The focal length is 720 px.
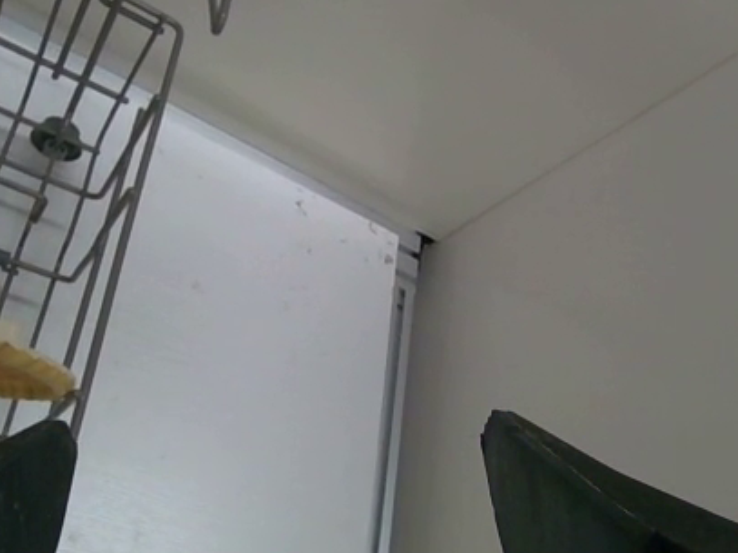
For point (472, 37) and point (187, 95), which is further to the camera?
point (187, 95)

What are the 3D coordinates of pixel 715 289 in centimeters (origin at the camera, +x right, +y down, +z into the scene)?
(21.4, 0.9, 46.5)

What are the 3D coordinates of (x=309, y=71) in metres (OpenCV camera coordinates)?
(-0.047, -0.156, 0.560)

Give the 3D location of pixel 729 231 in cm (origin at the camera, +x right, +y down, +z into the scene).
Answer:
(22.5, -2.7, 47.4)

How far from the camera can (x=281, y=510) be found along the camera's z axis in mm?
515

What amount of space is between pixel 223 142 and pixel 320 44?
4.92 inches

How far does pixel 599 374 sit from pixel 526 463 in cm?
41.2

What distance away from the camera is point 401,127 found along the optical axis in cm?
60.4

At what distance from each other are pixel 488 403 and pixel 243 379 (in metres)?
0.200

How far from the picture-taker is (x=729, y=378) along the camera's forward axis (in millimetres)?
434

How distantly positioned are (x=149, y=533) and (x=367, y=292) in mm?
290

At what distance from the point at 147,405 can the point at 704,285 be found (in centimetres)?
37.3

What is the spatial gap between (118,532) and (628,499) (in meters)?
0.415

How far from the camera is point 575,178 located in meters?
0.606

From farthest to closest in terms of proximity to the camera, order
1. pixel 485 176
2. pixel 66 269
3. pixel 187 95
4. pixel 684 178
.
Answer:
pixel 485 176 → pixel 187 95 → pixel 684 178 → pixel 66 269

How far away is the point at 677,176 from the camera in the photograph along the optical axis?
52.4cm

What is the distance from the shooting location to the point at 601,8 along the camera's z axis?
1.643ft

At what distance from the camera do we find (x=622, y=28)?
513mm

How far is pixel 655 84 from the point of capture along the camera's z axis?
55.0 cm

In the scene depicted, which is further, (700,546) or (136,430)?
(136,430)

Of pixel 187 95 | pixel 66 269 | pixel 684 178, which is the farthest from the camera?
pixel 187 95

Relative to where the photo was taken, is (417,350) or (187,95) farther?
(417,350)

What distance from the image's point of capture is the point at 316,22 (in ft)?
1.720
